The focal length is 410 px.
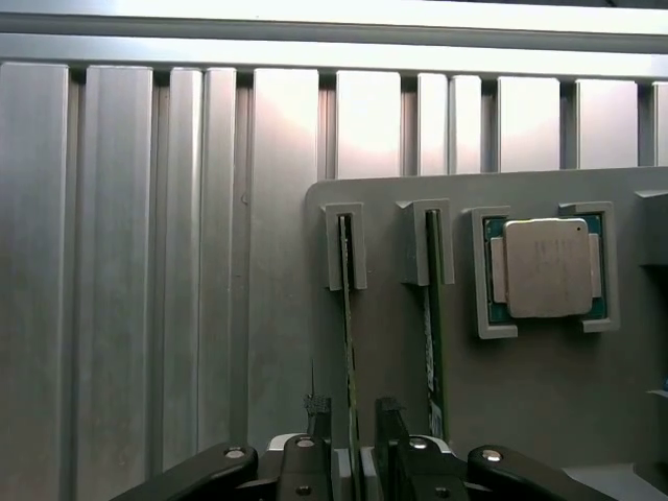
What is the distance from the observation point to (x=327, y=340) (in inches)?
7.51

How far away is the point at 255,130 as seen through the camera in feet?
0.64

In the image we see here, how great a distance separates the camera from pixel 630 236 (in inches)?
7.67

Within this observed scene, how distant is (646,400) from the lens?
194 millimetres

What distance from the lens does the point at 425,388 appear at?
0.19 metres

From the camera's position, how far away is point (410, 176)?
19.3cm

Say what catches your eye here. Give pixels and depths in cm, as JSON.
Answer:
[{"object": "grey holder", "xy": [543, 408], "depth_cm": 19.1}, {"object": "ram", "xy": [347, 346], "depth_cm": 17.2}, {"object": "processor", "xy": [545, 267], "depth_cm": 17.8}]

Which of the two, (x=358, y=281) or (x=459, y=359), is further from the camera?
(x=459, y=359)

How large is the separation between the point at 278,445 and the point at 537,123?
18.9 cm

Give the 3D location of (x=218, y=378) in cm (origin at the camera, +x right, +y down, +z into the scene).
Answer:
(-5.4, 5.8, 19.3)

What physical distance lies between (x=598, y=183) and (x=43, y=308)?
270 millimetres

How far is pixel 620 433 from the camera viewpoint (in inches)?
7.61

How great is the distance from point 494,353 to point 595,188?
0.09m

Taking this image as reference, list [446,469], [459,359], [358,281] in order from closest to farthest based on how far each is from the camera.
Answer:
[446,469]
[358,281]
[459,359]

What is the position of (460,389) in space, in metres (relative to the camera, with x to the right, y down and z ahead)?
(0.059, 0.062, 0.189)

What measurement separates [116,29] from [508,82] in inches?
7.60

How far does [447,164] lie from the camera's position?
199 mm

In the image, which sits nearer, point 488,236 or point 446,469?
point 446,469
